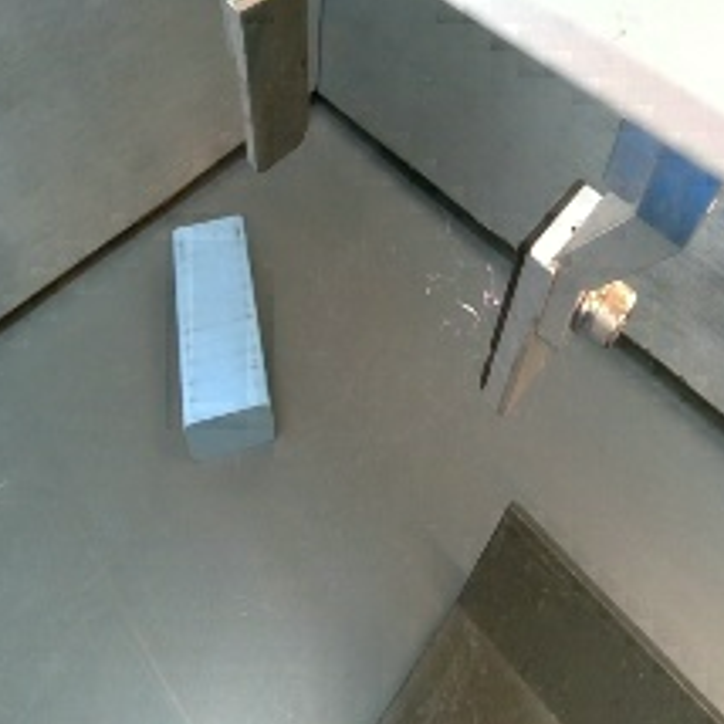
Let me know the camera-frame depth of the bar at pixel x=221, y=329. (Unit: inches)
~10.3 inches
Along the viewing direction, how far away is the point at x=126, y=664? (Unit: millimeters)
~215 millimeters
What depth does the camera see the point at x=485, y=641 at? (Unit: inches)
~8.6 inches
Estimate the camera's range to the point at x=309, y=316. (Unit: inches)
~11.9 inches
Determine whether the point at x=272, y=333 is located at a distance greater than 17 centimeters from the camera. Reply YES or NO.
YES
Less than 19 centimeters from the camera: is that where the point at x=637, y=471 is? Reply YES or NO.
NO
